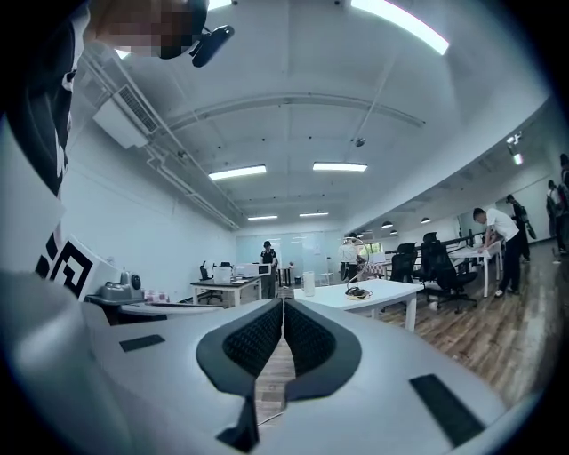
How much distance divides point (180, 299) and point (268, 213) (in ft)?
14.323

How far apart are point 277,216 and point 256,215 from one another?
94.6 centimetres

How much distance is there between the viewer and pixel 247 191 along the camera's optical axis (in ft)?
15.333

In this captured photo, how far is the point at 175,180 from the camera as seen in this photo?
2.318 meters

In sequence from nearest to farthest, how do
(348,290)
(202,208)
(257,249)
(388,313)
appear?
(348,290), (388,313), (202,208), (257,249)

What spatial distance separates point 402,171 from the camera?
2.519 m

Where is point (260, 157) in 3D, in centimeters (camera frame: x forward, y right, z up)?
(311.4, -61.0, 182.5)

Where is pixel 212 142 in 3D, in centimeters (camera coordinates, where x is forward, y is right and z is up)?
(241.9, -159.6, 191.5)

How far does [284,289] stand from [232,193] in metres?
3.985

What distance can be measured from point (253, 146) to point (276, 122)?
79.3 cm

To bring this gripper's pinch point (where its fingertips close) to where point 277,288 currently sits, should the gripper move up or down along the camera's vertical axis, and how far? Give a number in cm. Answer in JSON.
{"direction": "down", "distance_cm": 213.0}

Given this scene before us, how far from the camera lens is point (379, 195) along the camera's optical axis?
11.652 feet

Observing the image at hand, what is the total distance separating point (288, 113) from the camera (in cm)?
192.8

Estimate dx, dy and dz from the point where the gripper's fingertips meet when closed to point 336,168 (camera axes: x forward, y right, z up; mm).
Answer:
(2351, 1032, 1292)

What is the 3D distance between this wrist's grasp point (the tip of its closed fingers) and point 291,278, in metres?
5.360

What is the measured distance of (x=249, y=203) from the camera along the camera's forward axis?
5.555 m

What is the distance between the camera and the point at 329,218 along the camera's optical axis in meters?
5.493

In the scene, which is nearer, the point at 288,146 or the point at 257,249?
the point at 288,146

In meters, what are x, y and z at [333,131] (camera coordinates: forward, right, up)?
(2.367, 1.023, 2.092)

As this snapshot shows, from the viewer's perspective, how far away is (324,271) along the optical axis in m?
5.068

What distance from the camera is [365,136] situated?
7.848 feet

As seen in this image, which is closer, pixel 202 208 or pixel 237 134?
pixel 237 134

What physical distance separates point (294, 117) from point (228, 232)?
483.2 centimetres

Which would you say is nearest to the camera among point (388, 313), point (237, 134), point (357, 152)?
point (388, 313)

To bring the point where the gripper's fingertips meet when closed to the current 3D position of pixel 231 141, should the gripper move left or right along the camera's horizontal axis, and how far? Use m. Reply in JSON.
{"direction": "left", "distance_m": 1.157}

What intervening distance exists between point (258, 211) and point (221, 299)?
3.751m

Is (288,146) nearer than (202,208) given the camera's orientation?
Yes
